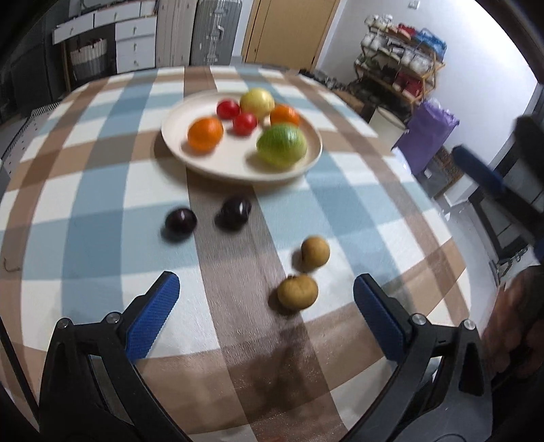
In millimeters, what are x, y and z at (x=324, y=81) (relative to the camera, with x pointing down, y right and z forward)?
(-1267, 555, 1671)

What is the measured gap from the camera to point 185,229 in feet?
0.489

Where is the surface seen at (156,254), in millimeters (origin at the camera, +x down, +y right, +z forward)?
(32, -86, 146)

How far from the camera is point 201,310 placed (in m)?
0.131

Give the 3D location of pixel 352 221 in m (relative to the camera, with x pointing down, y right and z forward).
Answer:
(0.009, 0.094, 0.217)

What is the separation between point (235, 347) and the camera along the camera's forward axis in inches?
4.78

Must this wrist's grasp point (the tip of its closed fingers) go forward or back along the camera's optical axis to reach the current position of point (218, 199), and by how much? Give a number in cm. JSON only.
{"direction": "forward", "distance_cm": 6.2}

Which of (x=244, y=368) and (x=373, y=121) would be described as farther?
(x=373, y=121)

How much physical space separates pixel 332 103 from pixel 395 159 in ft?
0.657

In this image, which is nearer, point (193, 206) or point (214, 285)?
point (214, 285)

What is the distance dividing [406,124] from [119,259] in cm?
157.8

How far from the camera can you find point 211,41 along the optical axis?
1194 mm

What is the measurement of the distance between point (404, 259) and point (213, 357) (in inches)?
8.76

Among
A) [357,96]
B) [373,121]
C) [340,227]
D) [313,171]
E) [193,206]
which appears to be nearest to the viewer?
[193,206]

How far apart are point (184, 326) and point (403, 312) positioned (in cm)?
13.1

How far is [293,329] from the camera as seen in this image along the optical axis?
0.138m

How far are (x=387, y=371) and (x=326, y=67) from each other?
277.3 centimetres

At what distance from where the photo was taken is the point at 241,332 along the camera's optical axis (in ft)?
0.424

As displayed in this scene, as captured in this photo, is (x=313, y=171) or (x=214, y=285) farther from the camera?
(x=313, y=171)

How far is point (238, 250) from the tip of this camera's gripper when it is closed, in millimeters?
43

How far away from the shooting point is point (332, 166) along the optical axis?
0.268 m

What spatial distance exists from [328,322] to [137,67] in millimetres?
1953

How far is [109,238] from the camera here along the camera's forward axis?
0.140 metres

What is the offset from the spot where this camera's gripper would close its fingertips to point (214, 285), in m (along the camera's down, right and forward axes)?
(0.018, -0.038, 0.014)

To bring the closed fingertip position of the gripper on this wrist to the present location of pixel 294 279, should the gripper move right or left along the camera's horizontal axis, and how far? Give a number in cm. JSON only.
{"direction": "right", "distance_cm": 2.0}

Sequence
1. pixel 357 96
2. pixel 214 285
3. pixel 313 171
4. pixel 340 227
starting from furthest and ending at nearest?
pixel 357 96, pixel 313 171, pixel 340 227, pixel 214 285

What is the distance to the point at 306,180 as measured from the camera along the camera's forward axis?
23.8 centimetres
